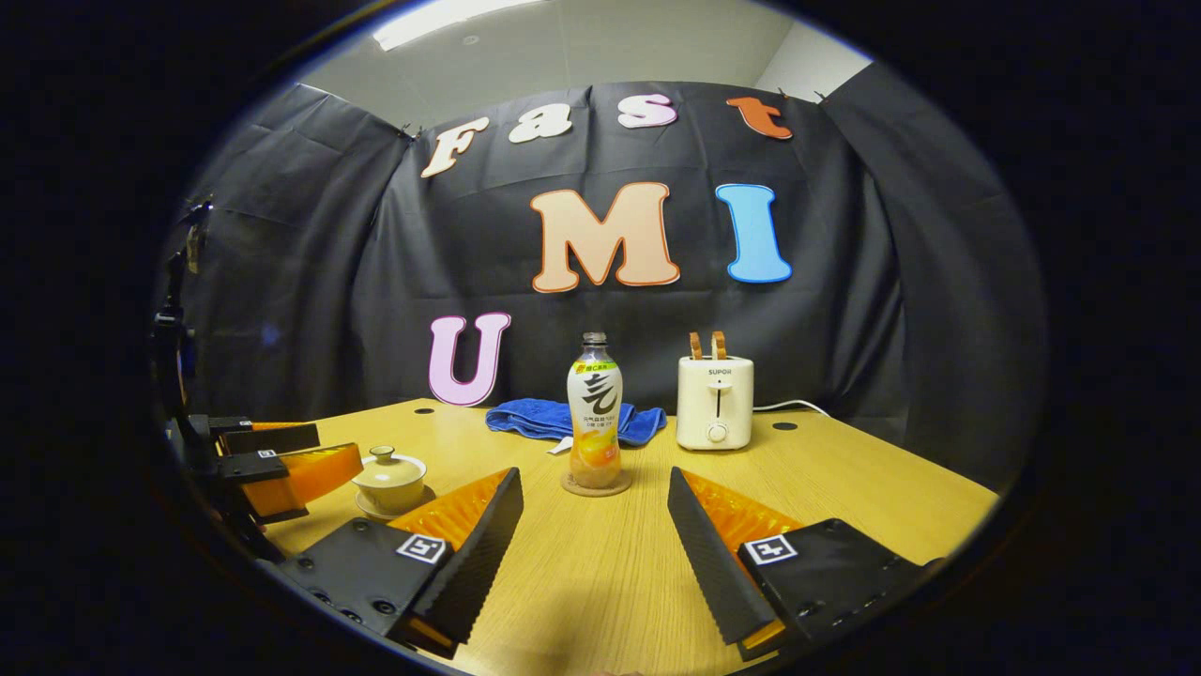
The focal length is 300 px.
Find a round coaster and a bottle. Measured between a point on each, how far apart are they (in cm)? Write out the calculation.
Round coaster: at (569, 484), depth ≈ 35.0 cm
Bottle: at (594, 376), depth ≈ 33.3 cm
Difference in the image plane ≈ 16.9 cm
Depth difference = 35.0 - 33.3 = 1.7 cm
Total distance = sqrt(difference in the image plane^2 + depth difference^2) = sqrt(16.9^2 + 1.7^2) = 17.0 cm
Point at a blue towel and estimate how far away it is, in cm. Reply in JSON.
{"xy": [531, 416], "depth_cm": 61.2}
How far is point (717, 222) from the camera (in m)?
0.682
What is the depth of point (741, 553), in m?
0.063
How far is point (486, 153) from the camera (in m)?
0.813
